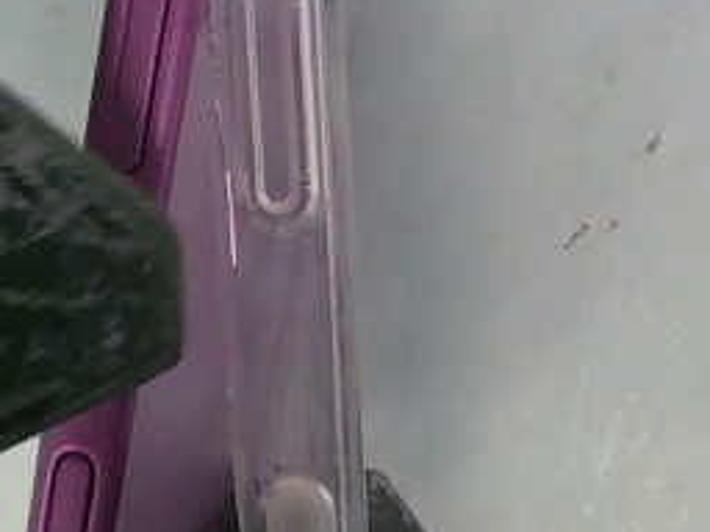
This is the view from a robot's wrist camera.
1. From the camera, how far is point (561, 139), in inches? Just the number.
6.2
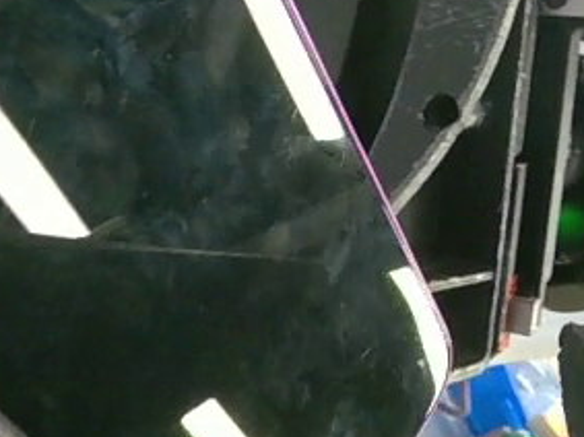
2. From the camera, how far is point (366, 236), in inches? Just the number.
5.3
